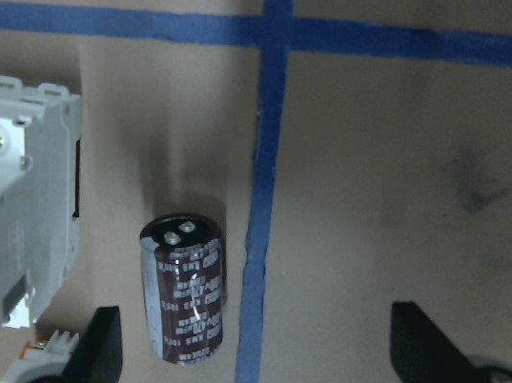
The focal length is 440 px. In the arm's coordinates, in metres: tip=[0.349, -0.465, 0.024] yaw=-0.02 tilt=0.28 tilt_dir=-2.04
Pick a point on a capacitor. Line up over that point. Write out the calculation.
Capacitor: at (184, 288)
Going straight down, the gripper lands at: (255, 269)
Gap right in the picture ≈ -0.025 m
Gap up in the picture ≈ 0.010 m, ignoring height (the point only appears below the landing spot because of the viewpoint)
Picture right, in the arm's axes = (cos(yaw), sin(yaw)) = (cos(-0.02), sin(-0.02)) = (1.000, -0.020)
Picture up, in the arm's axes = (-sin(yaw), cos(yaw)) = (0.020, 1.000)
Move = gap right × picture right + gap up × picture up = -0.025 × (1.000, -0.020) + 0.010 × (0.020, 1.000) = (-0.025, 0.011) m
New position = tip + move = (0.349, -0.465) + (-0.025, 0.011) = (0.324, -0.454) m
Distance to move = √((-0.025)² + 0.011²) = 0.027 m
Lined up before the move (within 0.02 m)? 0.027 ≥ 0.02, so no
